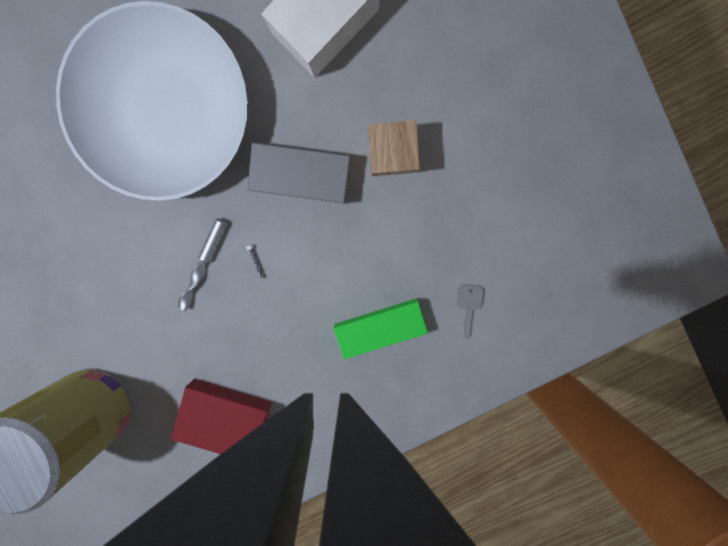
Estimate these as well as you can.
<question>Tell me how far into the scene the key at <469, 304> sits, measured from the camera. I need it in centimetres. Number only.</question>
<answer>42.2</answer>
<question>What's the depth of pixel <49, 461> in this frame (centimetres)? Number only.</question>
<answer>33.1</answer>
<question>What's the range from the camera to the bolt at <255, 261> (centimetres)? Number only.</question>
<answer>41.7</answer>
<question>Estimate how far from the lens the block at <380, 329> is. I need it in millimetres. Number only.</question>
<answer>410</answer>
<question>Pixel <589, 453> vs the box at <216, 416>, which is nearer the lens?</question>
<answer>box at <216, 416></answer>
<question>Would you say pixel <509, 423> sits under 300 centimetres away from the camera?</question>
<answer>Yep</answer>
